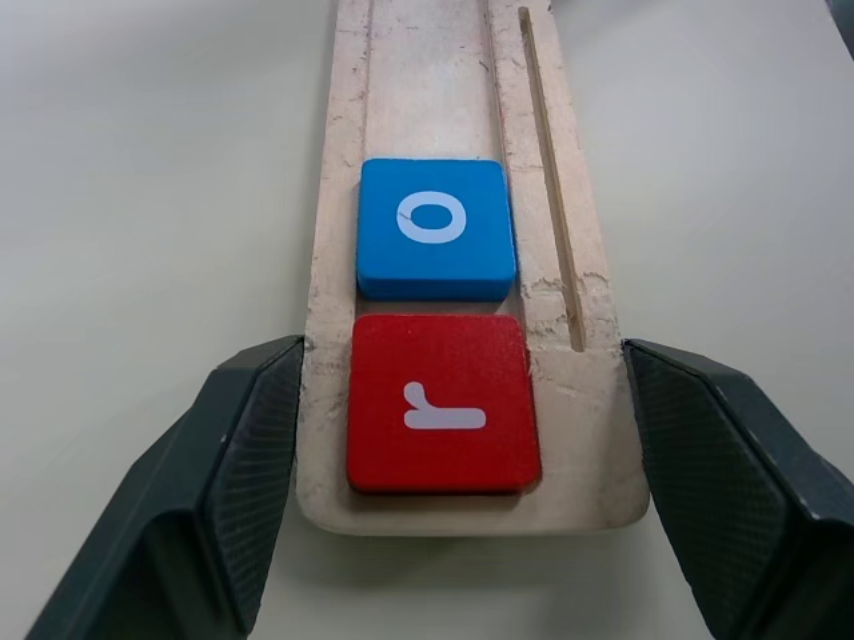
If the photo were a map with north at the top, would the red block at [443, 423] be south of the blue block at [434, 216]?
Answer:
yes
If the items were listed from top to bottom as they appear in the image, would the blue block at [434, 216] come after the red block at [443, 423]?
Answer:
no
